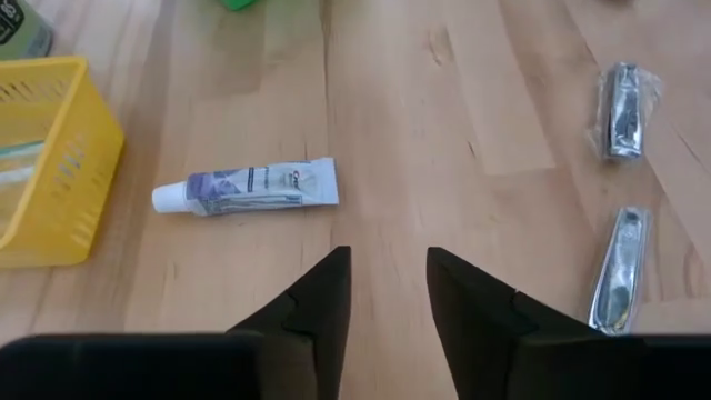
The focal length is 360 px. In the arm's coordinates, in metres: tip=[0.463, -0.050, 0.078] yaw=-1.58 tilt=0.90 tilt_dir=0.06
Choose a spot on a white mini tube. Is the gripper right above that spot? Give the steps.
White mini tube: at (287, 185)
Spot straight below the gripper: (393, 324)
Error right in the image: about -0.056 m
Error up in the image: about 0.071 m
Image right, in the arm's axes = (cos(yaw), sin(yaw)) = (cos(-1.58), sin(-1.58)) = (-0.009, -1.000)
Image up, in the arm's axes = (-sin(yaw), cos(yaw)) = (1.000, -0.009)
Move = error right * image right + error up * image up = -0.056 * (-0.009, -1.000) + 0.071 * (1.000, -0.009) = (0.072, 0.055) m
New position = tip + move = (0.463, -0.050) + (0.072, 0.055) = (0.535, 0.005) m
Distance to move = sqrt(0.072^2 + 0.055^2) = 0.091 m
Lined up (within 0.02 m)? 0.091 >= 0.02, so no
